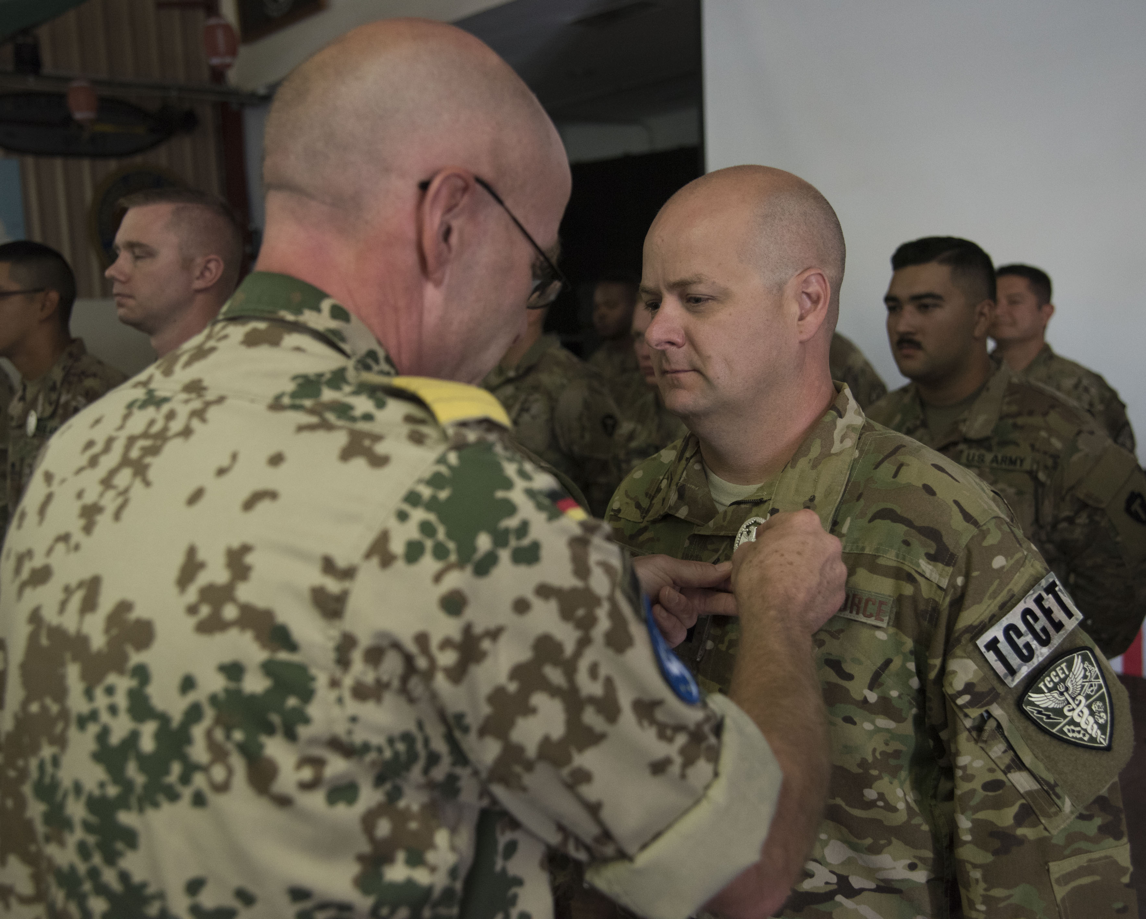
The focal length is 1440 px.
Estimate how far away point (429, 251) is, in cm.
93.8
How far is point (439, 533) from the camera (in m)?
0.843
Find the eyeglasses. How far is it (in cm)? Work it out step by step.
Pixel: (540, 273)
Opposite edges: (474, 177), (556, 298)
Apparent size = √((556 - 474)² + (298 - 177)²) = 146 px
Physical size ≈ 10.5 cm
Distance = focal length × physical size / apparent size = 1440 × 10.5 / 146 = 103.6 cm
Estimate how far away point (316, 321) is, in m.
0.928
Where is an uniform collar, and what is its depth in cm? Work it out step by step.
Pixel: (774, 495)
Opposite edges: (641, 516), (856, 449)
Apparent size = √((856 - 641)² + (516 - 449)²) = 225 px
Physical size ≈ 20.1 cm
Distance = focal length × physical size / apparent size = 1440 × 20.1 / 225 = 128.6 cm
